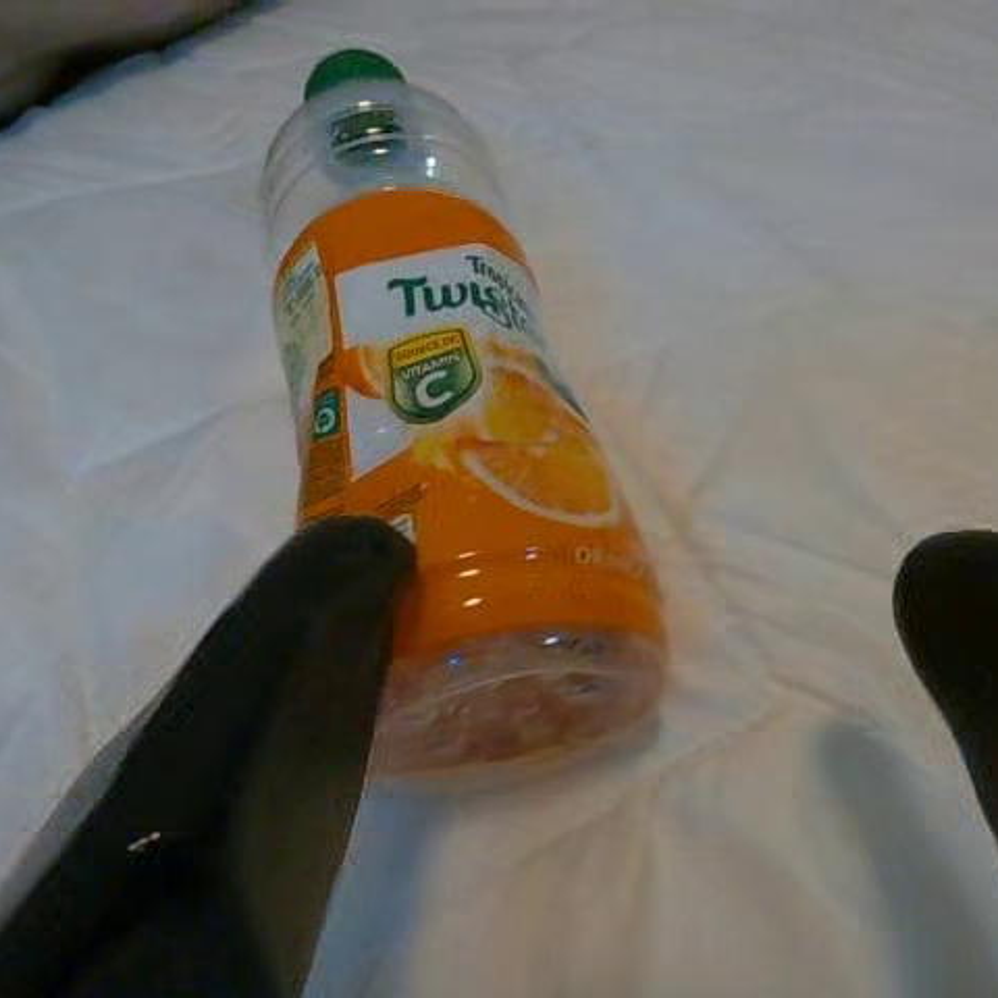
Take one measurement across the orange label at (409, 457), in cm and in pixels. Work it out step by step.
Real span ~ 4.5 cm
Edge pixels: (302, 502), (568, 393)
Span in pixels = sqrt((568 - 302)**2 + (502 - 393)**2) = 287 px
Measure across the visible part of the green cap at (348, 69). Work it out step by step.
Real span ~ 2.1 cm
Edge pixels: (309, 78), (390, 61)
Span in pixels = sqrt((390 - 309)**2 + (78 - 61)**2) = 83 px
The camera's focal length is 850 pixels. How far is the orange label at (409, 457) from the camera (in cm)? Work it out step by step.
Distance = focal length * real span / span in pixels = 850 * 4.5 / 287 = 13.3 cm
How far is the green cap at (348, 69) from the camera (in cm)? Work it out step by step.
Distance = focal length * real span / span in pixels = 850 * 2.1 / 83 = 21.5 cm
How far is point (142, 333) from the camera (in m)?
0.206
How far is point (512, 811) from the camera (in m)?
0.123
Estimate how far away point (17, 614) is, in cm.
14.7
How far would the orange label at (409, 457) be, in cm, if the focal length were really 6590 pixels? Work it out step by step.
Distance = focal length * real span / span in pixels = 6590 * 4.5 / 287 = 103.3 cm
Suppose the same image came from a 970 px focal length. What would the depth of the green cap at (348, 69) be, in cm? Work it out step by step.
Distance = focal length * real span / span in pixels = 970 * 2.1 / 83 = 24.5 cm
